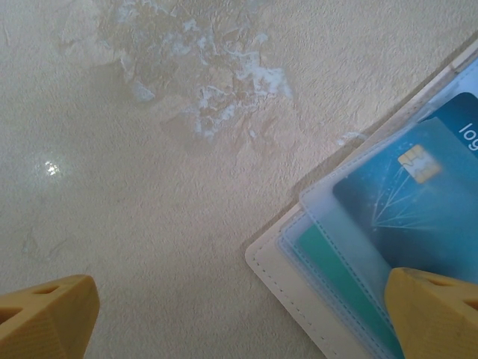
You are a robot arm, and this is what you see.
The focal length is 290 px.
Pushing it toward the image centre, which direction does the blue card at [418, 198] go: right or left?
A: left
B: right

A

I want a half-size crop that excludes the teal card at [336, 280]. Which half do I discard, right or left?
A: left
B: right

B

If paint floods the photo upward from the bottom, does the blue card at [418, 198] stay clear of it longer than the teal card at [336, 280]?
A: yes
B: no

A

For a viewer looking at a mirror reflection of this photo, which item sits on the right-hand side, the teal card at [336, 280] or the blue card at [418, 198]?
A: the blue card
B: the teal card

B

